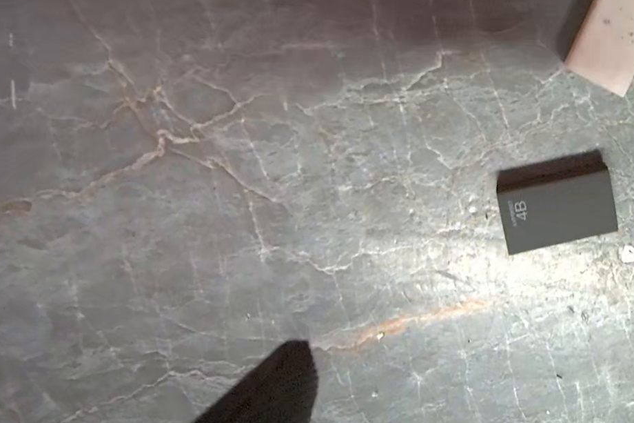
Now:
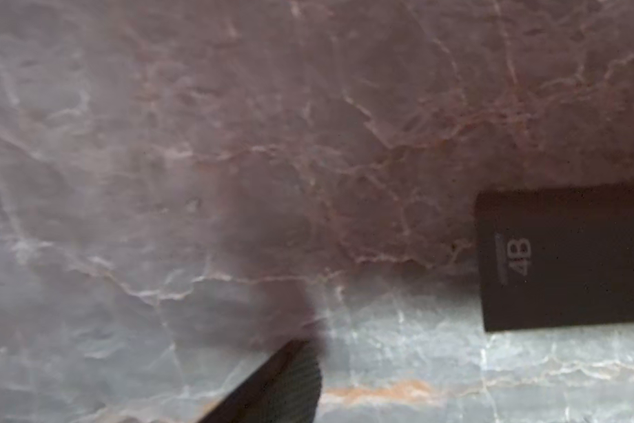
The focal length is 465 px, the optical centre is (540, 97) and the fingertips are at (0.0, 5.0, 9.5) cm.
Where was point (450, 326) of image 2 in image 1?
[490, 261]
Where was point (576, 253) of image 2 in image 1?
[548, 205]
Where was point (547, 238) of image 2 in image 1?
[534, 200]
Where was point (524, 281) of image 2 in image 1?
[525, 223]
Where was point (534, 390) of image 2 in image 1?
[539, 294]
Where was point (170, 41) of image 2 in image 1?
[342, 132]
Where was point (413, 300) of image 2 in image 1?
[469, 250]
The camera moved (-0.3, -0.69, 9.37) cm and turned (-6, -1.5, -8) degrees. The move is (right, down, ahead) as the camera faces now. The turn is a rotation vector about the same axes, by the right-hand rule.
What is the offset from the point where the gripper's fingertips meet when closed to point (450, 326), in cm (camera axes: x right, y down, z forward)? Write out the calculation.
In image 1: (490, 261)
Lens distortion: small
Corrected for the turn = (490, 261) rotated by (6, 1.5, 8) degrees = (485, 200)
Shift in y = 200 - 326 = -126 px
Pixels from centre = 200 - 97 = 103 px
Depth = (focal length × move down - pixels from centre × move ahead) / shift = (465 × (-0.69) - 103 × 9.37) / (-126) = (-320.85 - 965.11) / (-126) = -1285.96 / (-126) = 10.2 cm
Right of the camera ≈ -2.0 cm
Down from the camera ≈ 4.7 cm
Offset = (right, down, depth) - fingertips = (-2.0, 4.7, 10.2) - (0.0, 5.0, 9.5) = (-2.0, -0.3, 0.7) cm
Between the fingers? maybe
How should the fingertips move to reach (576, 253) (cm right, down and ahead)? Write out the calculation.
In image 1: (548, 205)
Lens distortion: small
Corrected for the turn = (548, 205) rotated by (6, 1.5, 8) degrees = (548, 156)
Shift in y = 156 - 253 = -97 px
Pixels from centre = 156 - 97 = 59 px
Depth = (focal length × move down - pixels from centre × move ahead) / shift = (465 × (-0.69) - 59 × 9.37) / (-97) = (-320.85 - 552.83) / (-97) = -873.68 / (-97) = 9.0 cm
Right of the camera ≈ 0.7 cm
Down from the camera ≈ 2.8 cm
Offset = (right, down, depth) - fingertips = (0.7, 2.8, 9.0) - (0.0, 5.0, 9.5) = (0.7, -2.2, -0.5) cm
Between the fingers? no
